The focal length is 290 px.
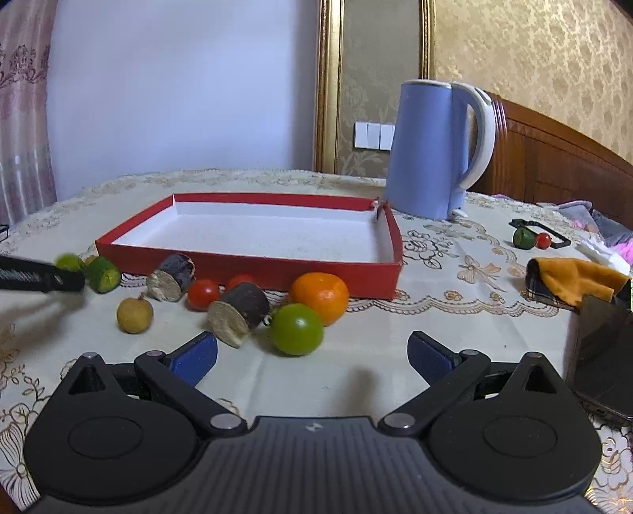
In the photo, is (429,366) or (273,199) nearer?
(429,366)

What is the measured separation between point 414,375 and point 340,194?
434mm

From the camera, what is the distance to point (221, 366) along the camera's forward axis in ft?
0.576

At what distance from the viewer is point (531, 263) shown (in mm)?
259

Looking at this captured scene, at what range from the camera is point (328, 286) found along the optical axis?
0.211 metres

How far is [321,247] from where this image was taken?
13.22 inches

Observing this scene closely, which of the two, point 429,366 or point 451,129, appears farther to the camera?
point 451,129

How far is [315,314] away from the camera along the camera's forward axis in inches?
7.36

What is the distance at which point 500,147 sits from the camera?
0.886 m

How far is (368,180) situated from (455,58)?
0.721m

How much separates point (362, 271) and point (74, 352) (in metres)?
0.240

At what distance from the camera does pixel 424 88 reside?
1.258 ft

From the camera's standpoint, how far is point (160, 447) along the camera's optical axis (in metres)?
0.044

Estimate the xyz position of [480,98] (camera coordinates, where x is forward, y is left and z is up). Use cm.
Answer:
(33.1, -24.4, 24.1)

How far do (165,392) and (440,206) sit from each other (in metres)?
0.472

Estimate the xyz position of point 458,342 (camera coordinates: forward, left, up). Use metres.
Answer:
(0.198, -0.109, -0.059)
